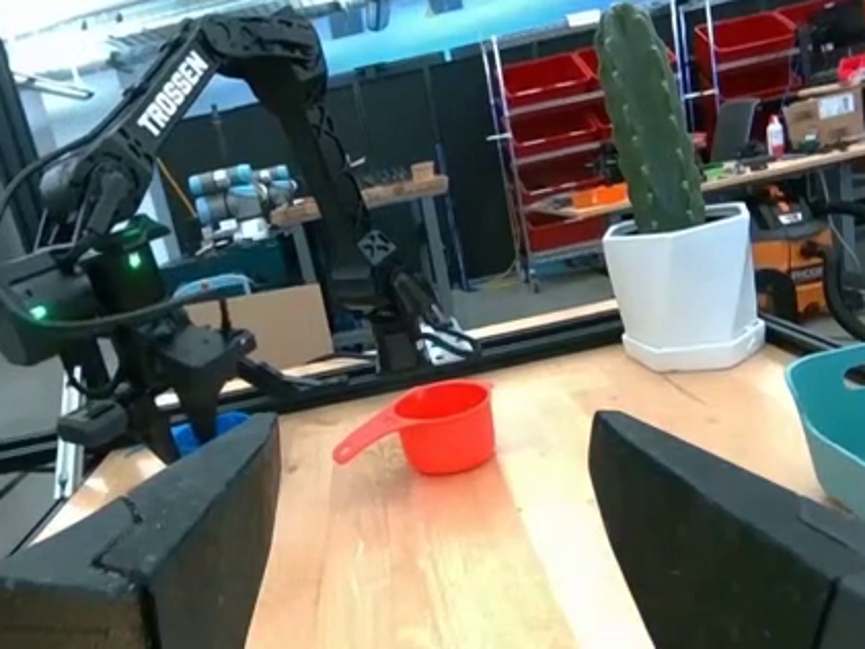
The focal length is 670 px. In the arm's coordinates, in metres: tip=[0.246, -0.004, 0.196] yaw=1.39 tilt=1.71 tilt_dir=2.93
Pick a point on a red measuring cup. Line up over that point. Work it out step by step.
Red measuring cup: at (444, 452)
Spot straight below the gripper: below the picture
Gap right in the picture ≈ 0.011 m
Gap up in the picture ≈ 0.400 m
Picture right, in the arm's axes = (cos(yaw), sin(yaw)) = (cos(1.39), sin(1.39)) = (0.180, 0.984)
Picture up, in the arm's axes = (-sin(yaw), cos(yaw)) = (-0.984, 0.180)
Move = gap right × picture right + gap up × picture up = 0.011 × (0.180, 0.984) + 0.400 × (-0.984, 0.180) = (-0.392, 0.083) m
New position = tip + move = (0.246, -0.004) + (-0.392, 0.083) = (-0.146, 0.079) m
Length of the move = √((-0.392)² + 0.083²) = 0.401 m
Already lined up (within 0.02 m)? 0.401 ≥ 0.02, so no
